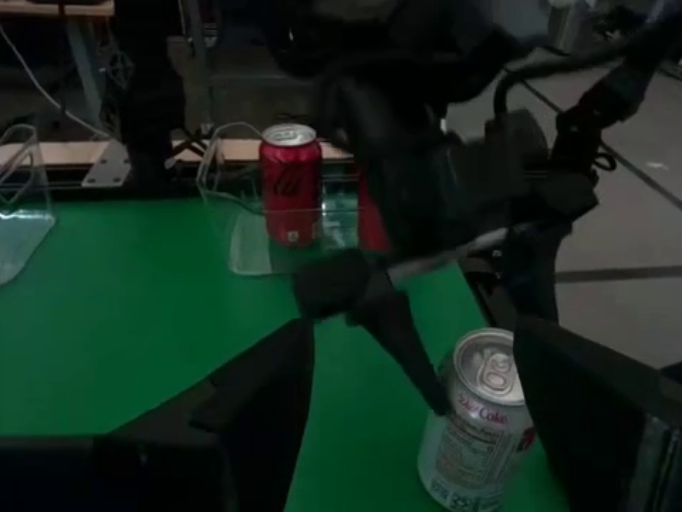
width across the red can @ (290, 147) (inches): 2.3
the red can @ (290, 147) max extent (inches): 5.2
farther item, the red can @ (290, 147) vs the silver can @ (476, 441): red can
